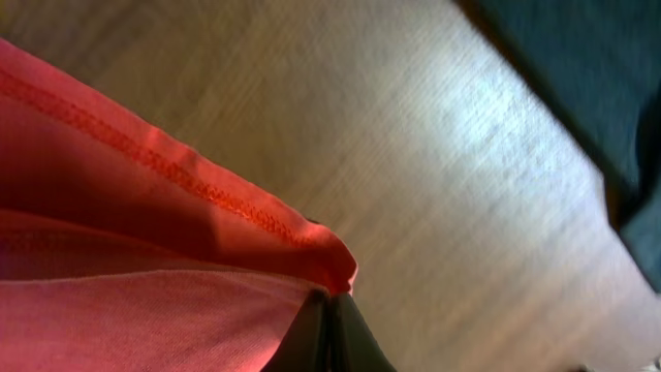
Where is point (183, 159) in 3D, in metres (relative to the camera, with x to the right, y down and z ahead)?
(-0.052, -0.009, 0.120)

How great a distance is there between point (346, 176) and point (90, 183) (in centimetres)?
9.4

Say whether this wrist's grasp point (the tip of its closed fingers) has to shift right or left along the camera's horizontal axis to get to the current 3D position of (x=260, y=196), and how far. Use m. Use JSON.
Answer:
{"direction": "left", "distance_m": 0.026}

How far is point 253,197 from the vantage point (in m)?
0.131

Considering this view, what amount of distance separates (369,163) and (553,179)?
9.5 centimetres

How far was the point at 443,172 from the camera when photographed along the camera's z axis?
0.481ft

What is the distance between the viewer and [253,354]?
0.159 m

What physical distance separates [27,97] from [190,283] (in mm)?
84

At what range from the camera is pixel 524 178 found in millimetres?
157

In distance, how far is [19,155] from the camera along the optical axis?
108 millimetres

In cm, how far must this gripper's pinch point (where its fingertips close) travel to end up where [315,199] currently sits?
5.3

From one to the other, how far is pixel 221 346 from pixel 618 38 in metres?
0.207

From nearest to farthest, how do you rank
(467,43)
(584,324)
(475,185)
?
(467,43)
(475,185)
(584,324)

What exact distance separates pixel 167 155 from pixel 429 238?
11.8 centimetres

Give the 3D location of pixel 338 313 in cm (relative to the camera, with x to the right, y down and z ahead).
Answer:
(0.2, 2.9, 7.7)

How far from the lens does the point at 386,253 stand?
0.519ft

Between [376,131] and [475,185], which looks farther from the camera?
[475,185]

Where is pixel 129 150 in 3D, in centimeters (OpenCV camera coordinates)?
(-6.9, -1.2, 11.5)

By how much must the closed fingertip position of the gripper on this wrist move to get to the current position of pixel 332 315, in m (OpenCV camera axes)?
(0.001, -0.004, -0.015)

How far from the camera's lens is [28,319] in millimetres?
129

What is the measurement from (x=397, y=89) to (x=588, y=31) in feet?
0.239

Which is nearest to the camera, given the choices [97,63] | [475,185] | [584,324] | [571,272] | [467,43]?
[97,63]

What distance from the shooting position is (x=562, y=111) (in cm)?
14.4

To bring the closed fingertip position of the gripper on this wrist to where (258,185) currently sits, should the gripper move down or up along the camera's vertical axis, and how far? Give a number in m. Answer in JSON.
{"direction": "up", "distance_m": 0.035}

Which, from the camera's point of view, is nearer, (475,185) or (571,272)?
(475,185)

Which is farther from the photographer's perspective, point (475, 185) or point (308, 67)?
point (475, 185)

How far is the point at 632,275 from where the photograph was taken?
0.204m
